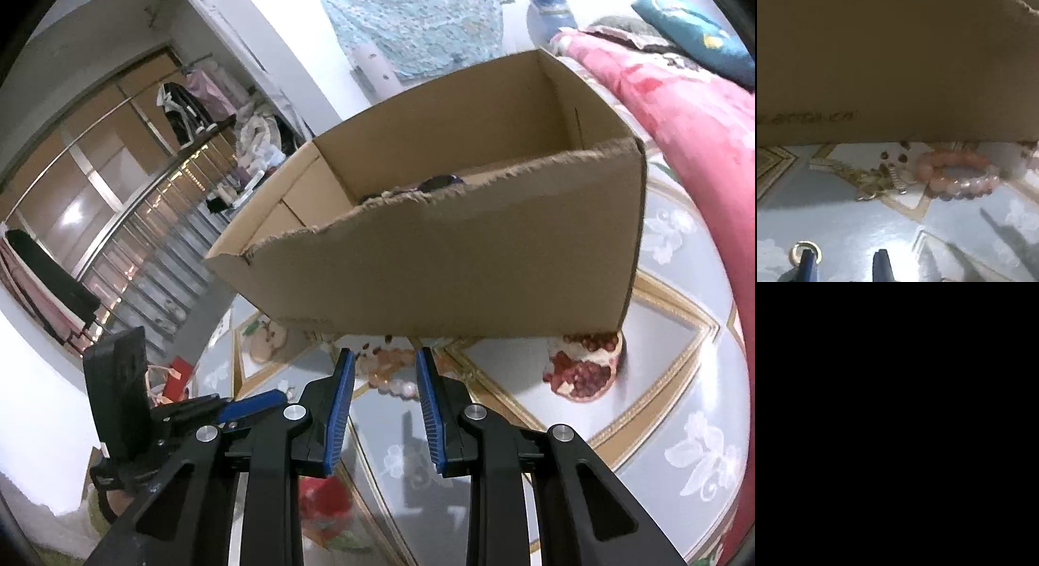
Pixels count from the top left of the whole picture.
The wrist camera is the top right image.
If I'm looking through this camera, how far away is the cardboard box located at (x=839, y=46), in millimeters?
Roughly 121 mm.

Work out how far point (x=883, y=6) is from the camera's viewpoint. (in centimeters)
Roughly 11.4 cm.

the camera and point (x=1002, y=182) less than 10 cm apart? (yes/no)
No.

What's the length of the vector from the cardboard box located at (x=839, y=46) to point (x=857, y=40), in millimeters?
Roughly 7 mm.

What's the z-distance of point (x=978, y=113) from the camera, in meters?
Roughly 0.202 m.

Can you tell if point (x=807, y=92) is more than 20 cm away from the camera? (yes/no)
No.

